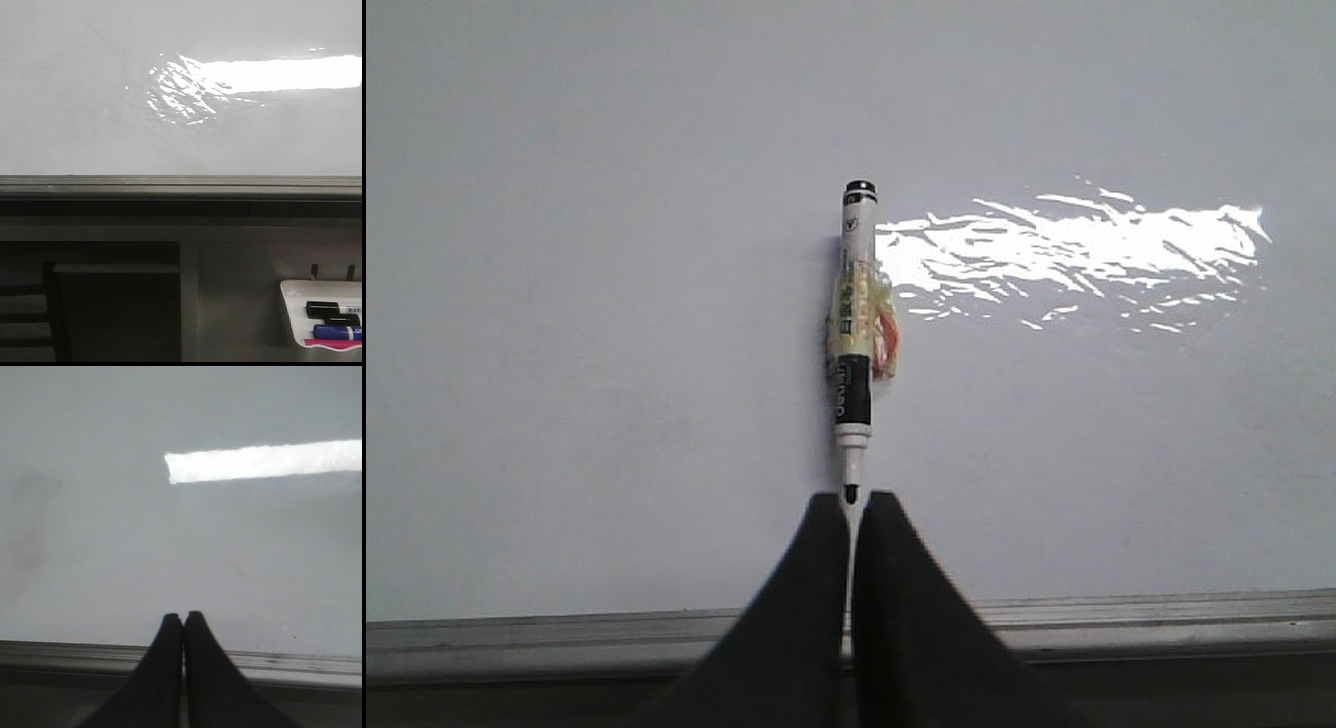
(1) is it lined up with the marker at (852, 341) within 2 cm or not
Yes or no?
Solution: No.
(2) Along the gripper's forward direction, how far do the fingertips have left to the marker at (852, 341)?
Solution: 18 cm.
